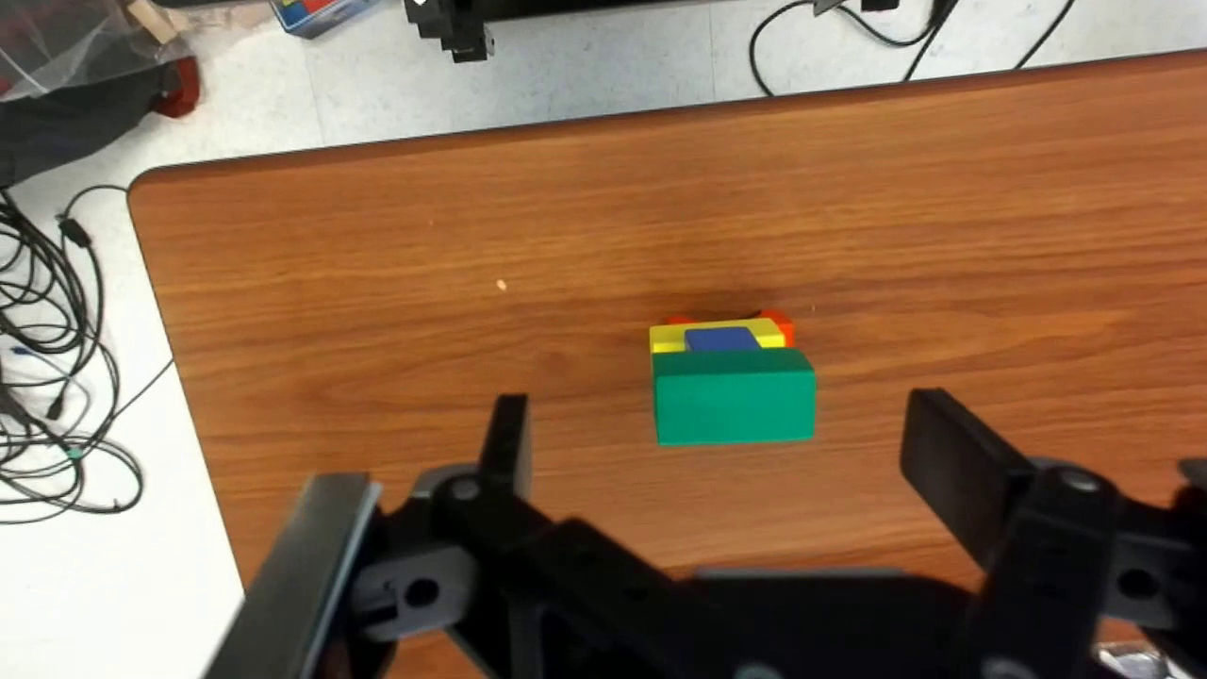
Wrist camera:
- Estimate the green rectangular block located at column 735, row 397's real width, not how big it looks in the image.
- 3.7 centimetres
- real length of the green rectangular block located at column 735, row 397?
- 6.1 centimetres
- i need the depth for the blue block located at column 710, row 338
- 31.4 centimetres
